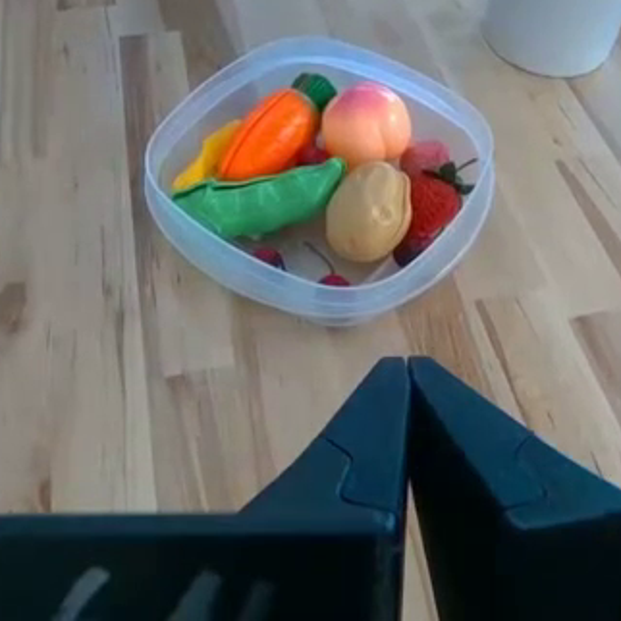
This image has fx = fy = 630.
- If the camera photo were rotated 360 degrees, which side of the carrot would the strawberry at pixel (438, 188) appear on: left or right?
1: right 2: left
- 1
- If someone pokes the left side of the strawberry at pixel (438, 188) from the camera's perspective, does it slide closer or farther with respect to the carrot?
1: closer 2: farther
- 2
